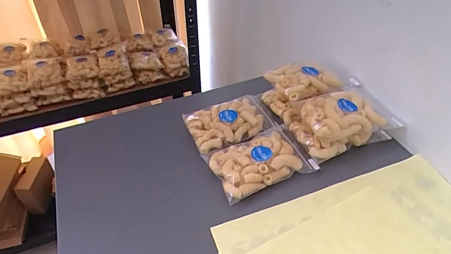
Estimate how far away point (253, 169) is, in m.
0.444
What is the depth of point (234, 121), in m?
0.499
